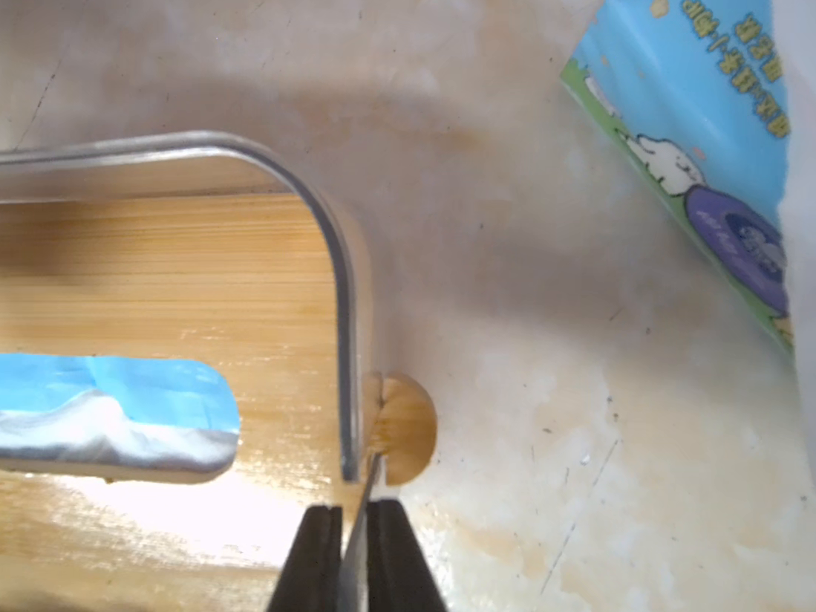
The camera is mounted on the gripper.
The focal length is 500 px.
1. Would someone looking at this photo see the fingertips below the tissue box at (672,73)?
Yes.
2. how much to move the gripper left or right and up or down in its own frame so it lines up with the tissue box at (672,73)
Move 7.6 centimetres to the right and 7.1 centimetres up.
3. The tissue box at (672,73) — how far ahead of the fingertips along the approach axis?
About 6.2 centimetres, forward only.
